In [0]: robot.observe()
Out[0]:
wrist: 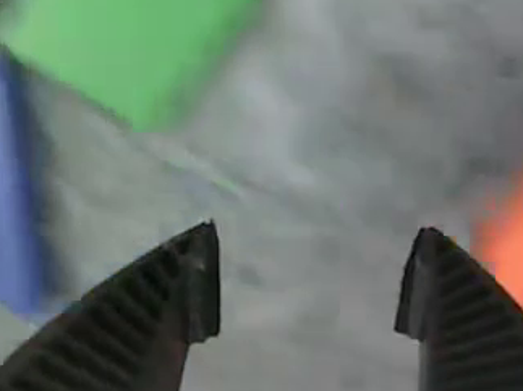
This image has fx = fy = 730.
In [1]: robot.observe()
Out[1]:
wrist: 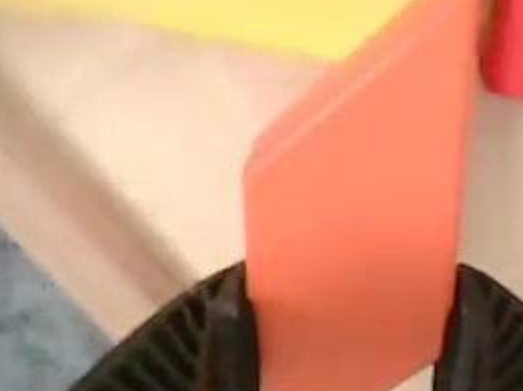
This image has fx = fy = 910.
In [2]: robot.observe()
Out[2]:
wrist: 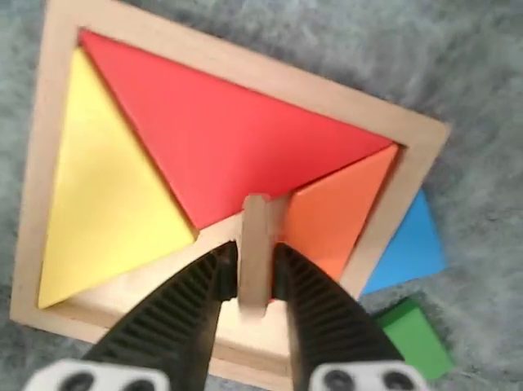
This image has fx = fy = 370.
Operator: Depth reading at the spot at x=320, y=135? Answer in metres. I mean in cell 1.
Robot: 0.100 m
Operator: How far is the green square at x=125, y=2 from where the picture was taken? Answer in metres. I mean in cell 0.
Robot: 0.132 m
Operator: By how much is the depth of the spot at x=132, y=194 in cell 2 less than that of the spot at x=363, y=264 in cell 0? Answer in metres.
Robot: 0.046 m
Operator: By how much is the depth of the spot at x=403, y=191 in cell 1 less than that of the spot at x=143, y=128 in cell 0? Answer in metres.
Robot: 0.042 m
